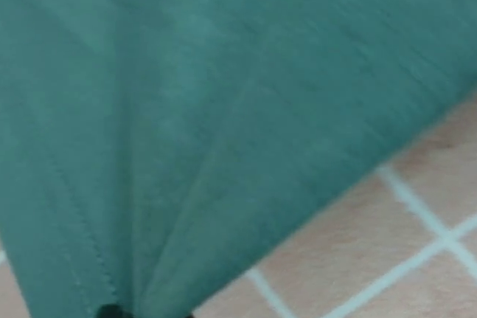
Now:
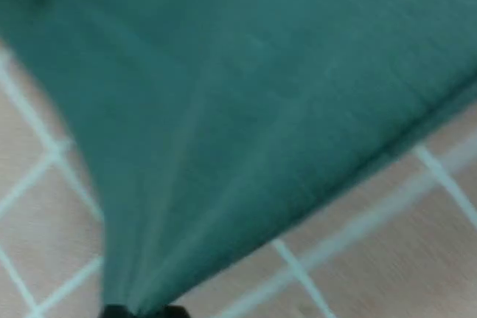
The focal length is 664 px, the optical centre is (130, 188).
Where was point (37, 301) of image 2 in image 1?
out of view
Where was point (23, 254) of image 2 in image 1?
out of view
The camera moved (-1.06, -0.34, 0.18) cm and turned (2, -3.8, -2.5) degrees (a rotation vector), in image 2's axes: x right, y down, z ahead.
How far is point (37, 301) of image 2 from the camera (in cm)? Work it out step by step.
In image 1: out of view, so can't triangulate
Depth by eye ≈ 25.1 cm
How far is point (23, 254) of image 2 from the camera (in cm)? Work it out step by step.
In image 1: out of view, so can't triangulate
Depth by eye ≈ 25.1 cm
